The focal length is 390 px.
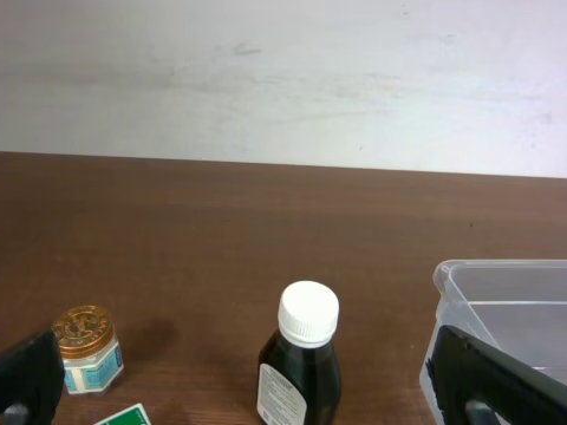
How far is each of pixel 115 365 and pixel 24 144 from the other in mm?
522

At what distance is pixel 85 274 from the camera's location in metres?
0.362

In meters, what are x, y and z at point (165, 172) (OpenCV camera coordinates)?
(-0.181, -0.061, 0.576)

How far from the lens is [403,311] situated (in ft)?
1.169

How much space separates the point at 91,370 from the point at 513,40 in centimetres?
64.3

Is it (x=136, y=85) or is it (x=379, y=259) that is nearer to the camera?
(x=379, y=259)

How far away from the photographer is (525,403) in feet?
0.224

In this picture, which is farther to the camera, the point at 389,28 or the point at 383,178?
the point at 383,178

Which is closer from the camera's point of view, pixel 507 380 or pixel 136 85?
pixel 507 380

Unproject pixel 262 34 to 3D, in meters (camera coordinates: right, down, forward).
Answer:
(-0.030, -0.251, 0.541)

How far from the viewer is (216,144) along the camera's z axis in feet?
2.025

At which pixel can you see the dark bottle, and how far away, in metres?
[299,353], 0.196 metres

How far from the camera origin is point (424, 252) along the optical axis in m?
0.442

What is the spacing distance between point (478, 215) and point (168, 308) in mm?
416

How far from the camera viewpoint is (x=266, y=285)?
37.1cm

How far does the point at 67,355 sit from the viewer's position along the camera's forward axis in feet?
0.747

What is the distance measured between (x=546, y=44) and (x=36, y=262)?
70.5 centimetres

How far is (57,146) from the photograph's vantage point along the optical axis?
61.1cm
